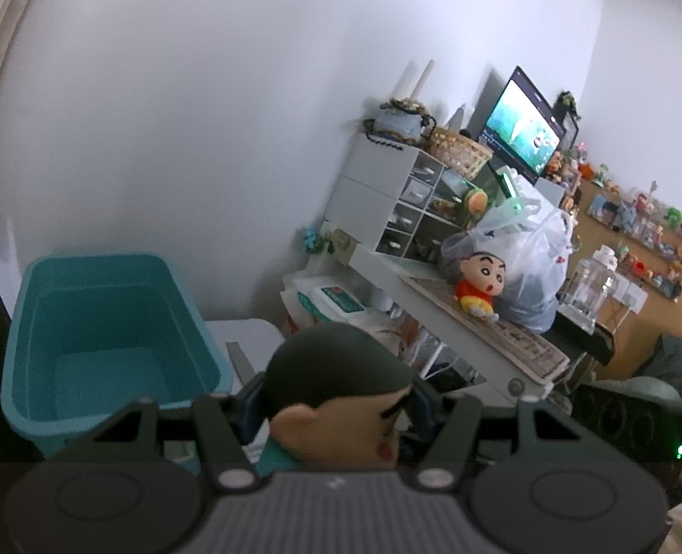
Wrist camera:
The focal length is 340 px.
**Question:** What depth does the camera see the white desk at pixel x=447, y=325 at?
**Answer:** 40.0 centimeters

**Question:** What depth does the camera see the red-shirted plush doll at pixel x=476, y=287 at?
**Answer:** 42.6 centimeters

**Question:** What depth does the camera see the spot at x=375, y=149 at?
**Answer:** 53.9 centimeters

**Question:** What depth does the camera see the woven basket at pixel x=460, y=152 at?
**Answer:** 53.0 centimeters

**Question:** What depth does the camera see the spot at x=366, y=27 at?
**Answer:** 46.8 centimeters

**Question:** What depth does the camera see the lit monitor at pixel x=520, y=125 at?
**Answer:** 70.5 centimeters

